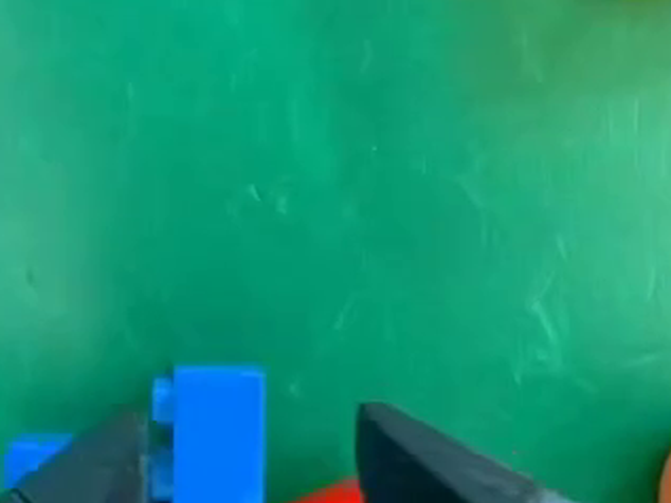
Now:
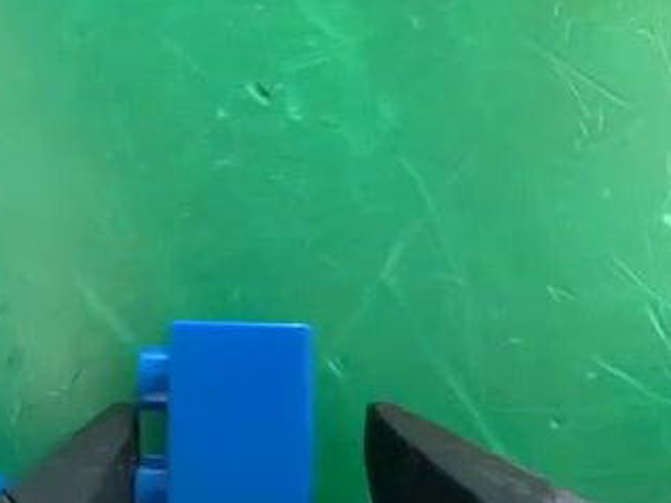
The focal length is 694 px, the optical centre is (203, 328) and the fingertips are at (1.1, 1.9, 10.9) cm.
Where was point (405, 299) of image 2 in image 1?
[347, 339]
